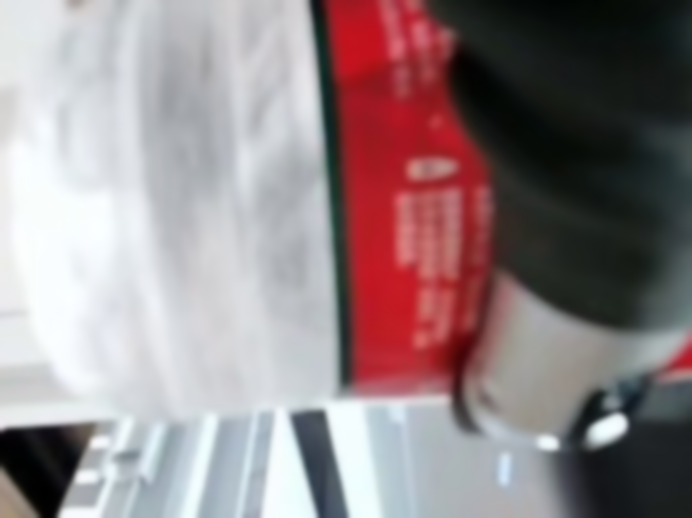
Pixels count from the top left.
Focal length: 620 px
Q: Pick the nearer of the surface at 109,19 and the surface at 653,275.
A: The surface at 653,275
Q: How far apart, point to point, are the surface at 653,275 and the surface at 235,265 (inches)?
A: About 2.0 inches
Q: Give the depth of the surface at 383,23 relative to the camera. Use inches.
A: About 3.3 inches
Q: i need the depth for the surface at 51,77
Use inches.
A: About 3.4 inches
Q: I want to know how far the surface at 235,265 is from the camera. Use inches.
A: About 3.3 inches
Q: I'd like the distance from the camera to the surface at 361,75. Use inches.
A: About 3.2 inches
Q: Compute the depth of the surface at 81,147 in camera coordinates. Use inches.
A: About 3.2 inches
